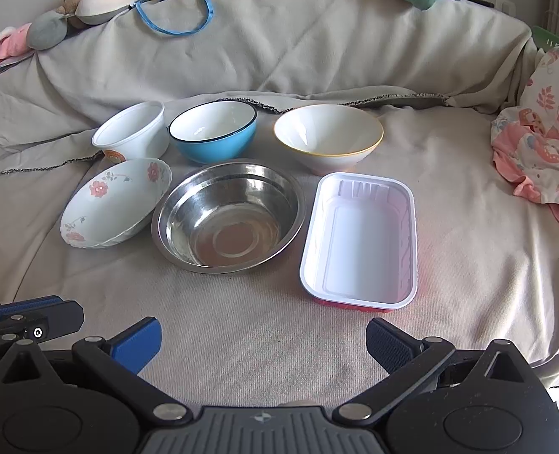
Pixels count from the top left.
[request] Need the closer of the spot at (x=212, y=390) and the spot at (x=424, y=295) to the camera.
[reply] It looks like the spot at (x=212, y=390) is nearer.
[request] Need the closer of the spot at (x=186, y=262) and the spot at (x=390, y=6) to the camera.
[reply] It looks like the spot at (x=186, y=262) is nearer.
[request] Need the closer of the spot at (x=359, y=433) and the spot at (x=506, y=191) to the camera.
[reply] It looks like the spot at (x=359, y=433) is nearer.
[request] How far off is the spot at (x=318, y=5) from whoever took this picture? A rough figure will do.
[reply] 527 millimeters or so.
[request] Calculate the distance from the spot at (x=390, y=6) to the spot at (x=318, y=5). A rough figure will do.
[reply] 155 millimeters or so.
